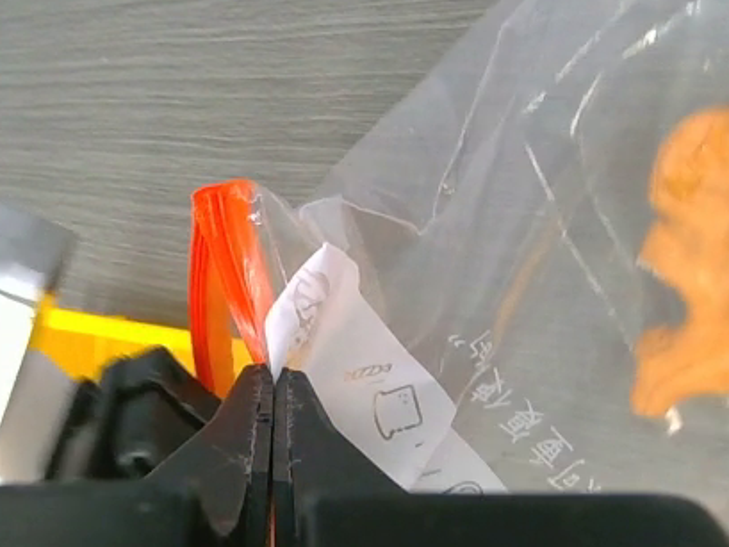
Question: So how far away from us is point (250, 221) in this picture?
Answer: about 0.150m

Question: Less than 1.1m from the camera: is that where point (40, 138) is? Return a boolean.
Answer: true

